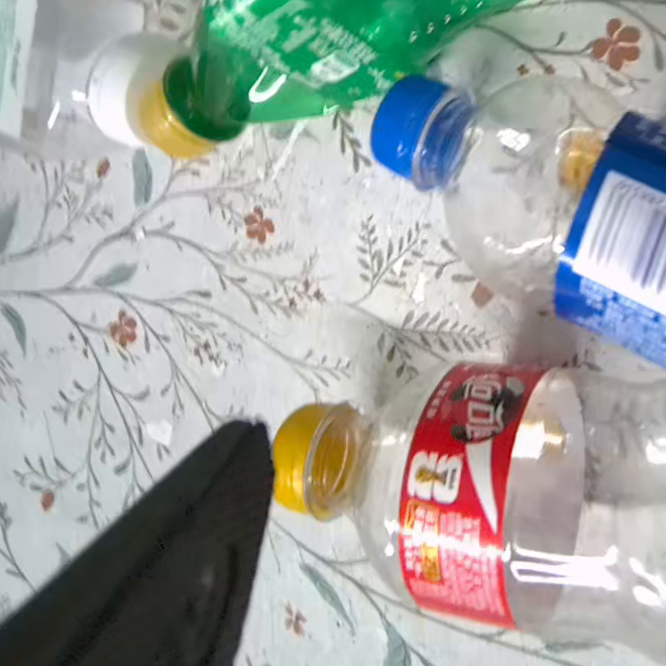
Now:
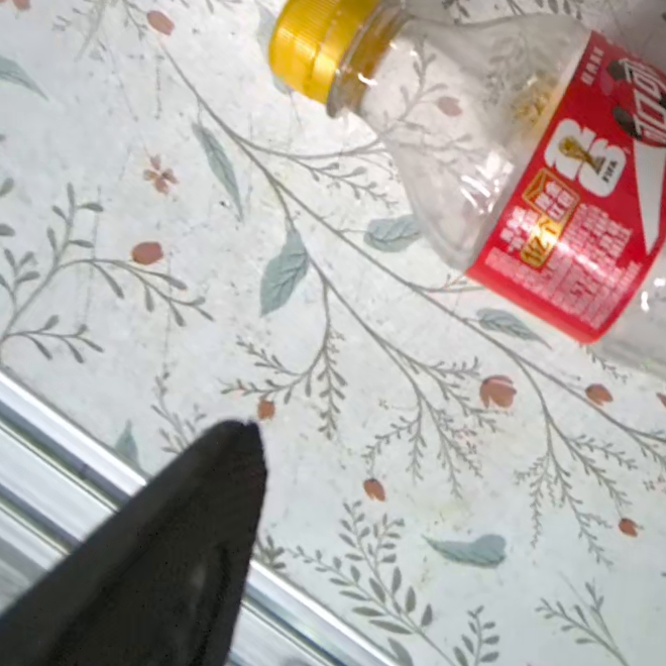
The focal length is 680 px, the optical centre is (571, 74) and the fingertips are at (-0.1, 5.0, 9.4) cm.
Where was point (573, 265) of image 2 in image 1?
[457, 568]
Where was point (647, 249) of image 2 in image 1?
[494, 529]
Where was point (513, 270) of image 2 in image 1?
[430, 591]
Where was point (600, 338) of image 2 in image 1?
[518, 622]
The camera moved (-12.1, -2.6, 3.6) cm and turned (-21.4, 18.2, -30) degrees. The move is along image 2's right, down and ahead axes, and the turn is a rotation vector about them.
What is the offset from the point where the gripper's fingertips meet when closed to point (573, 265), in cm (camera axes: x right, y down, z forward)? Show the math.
Match in image 1: (457, 568)
Lens distortion: small
With the camera's turn undone = (457, 568) rotated by (21.4, -18.2, 30) degrees = (84, 134)
Shift in x = 84 - 573 = -489 px
Pixels from centre = 84 - 571 = -487 px
Depth = (focal length × move right - pixels from centre × move ahead) / shift = (680 × (-12.1) - (-487) × 3.6) / (-489) = (-8228 - (-1753.2)) / (-489) = -6474.8 / (-489) = 13.2 cm
Right of the camera ≈ 0.1 cm
Down from the camera ≈ 3.5 cm
Offset = (right, down, depth) - fingertips = (0.1, 3.5, 13.2) - (-0.1, 5.0, 9.4) = (0.2, -1.5, 3.8) cm
Would the fingertips close on that exact spot? no
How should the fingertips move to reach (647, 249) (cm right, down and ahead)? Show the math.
Match in image 1: (494, 529)
Lens distortion: small
With the camera's turn undone = (494, 529) rotated by (21.4, -18.2, 30) degrees = (137, 119)
Shift in x = 137 - 647 = -510 px
Pixels from centre = 137 - 571 = -434 px
Depth = (focal length × move right - pixels from centre × move ahead) / shift = (680 × (-12.1) - (-434) × 3.6) / (-510) = (-8228 - (-1562.4)) / (-510) = -6665.6 / (-510) = 13.1 cm
Right of the camera ≈ 1.5 cm
Down from the camera ≈ 3.2 cm
Offset = (right, down, depth) - fingertips = (1.5, 3.2, 13.1) - (-0.1, 5.0, 9.4) = (1.6, -1.8, 3.7) cm
Would the fingertips close on that exact spot? no
